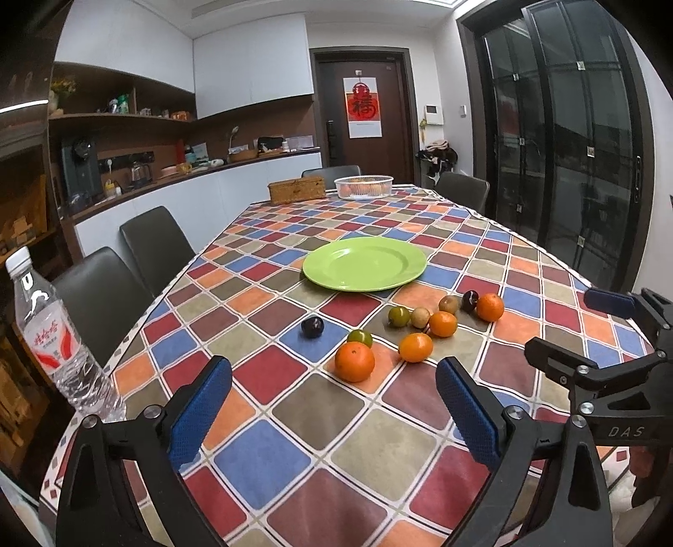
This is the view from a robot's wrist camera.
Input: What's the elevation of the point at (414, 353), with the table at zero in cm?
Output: 1.8
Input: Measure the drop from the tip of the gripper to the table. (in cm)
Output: 11.4
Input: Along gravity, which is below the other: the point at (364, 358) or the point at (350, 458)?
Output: point at (350, 458)
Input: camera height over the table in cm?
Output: 20.8
